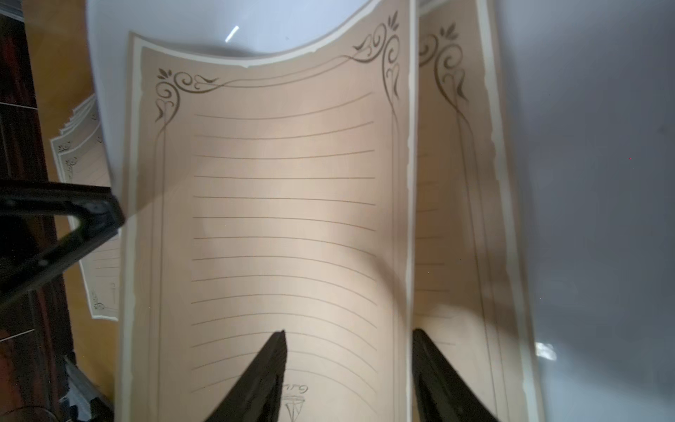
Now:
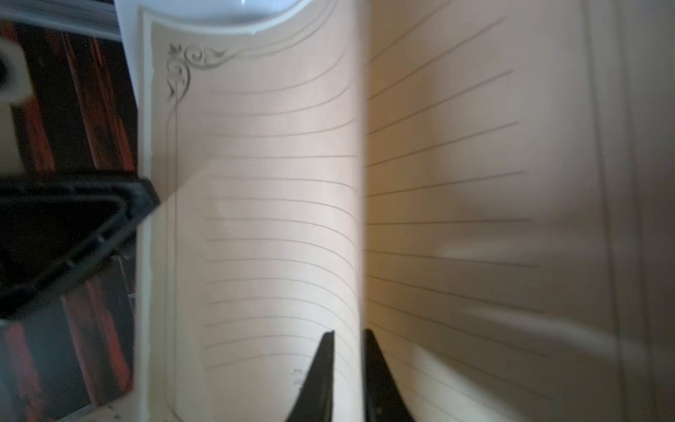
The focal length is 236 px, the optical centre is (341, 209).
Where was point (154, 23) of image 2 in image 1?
[144, 49]
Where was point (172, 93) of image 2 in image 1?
[161, 115]
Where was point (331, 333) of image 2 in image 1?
moved
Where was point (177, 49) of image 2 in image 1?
[167, 74]
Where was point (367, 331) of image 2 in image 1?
on the gripper
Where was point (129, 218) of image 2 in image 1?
[92, 236]
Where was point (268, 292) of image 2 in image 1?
[245, 308]
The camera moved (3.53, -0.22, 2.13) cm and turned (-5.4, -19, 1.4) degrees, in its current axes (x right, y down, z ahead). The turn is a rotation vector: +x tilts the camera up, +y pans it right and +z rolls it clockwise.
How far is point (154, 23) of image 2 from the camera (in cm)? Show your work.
In image 1: (144, 49)
Lens distortion: small, but non-square pixels can throw off triangulation
Depth by eye ≈ 12.0 cm
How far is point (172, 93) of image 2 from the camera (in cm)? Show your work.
In image 1: (161, 115)
Lens distortion: small, but non-square pixels can throw off triangulation
Depth by eye ≈ 12.3 cm
